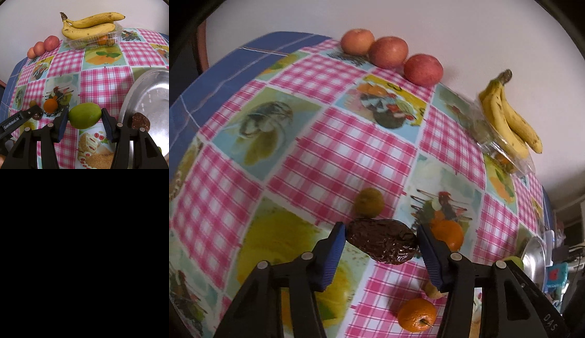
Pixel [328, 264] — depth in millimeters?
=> 72
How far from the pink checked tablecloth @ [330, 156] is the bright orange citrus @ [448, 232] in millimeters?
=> 136
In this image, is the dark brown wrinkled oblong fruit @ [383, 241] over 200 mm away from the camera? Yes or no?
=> No
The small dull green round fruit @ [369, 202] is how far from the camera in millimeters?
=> 129
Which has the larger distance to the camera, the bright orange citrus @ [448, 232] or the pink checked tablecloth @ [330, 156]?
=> pink checked tablecloth
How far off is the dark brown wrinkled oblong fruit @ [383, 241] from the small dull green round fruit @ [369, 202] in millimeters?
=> 37
